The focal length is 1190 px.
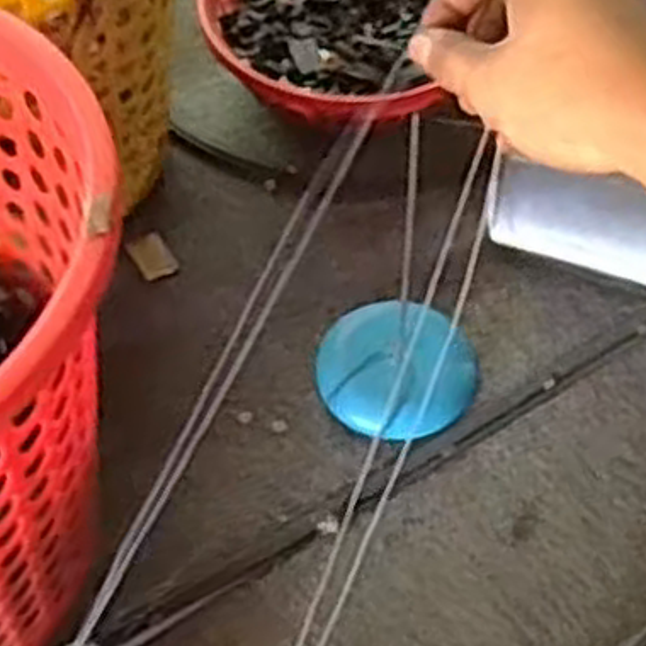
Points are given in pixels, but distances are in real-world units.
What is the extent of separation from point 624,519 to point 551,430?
62 millimetres

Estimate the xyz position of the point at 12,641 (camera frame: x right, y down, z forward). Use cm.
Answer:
(-12.8, 13.2, 52.1)

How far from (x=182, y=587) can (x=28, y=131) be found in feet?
0.76

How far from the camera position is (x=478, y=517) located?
2.033 feet

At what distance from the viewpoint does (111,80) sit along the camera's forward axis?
60.6cm

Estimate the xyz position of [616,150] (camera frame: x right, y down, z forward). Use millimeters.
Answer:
(102, -60, 403)

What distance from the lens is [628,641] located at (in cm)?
58.3

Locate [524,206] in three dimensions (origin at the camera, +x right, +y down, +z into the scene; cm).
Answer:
(11.8, -6.8, 68.4)

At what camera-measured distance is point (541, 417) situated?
0.66 metres

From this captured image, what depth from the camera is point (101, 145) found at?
418 millimetres

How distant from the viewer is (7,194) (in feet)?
1.71

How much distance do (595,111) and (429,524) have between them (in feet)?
0.91

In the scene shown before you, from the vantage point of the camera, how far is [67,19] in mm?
552

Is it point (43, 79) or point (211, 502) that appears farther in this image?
point (211, 502)

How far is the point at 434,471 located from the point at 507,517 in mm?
46

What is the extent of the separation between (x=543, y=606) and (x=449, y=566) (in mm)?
50

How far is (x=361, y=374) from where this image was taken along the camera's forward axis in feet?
2.13

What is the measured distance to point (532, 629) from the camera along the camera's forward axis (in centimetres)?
58.8

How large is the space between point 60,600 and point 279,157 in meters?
0.33
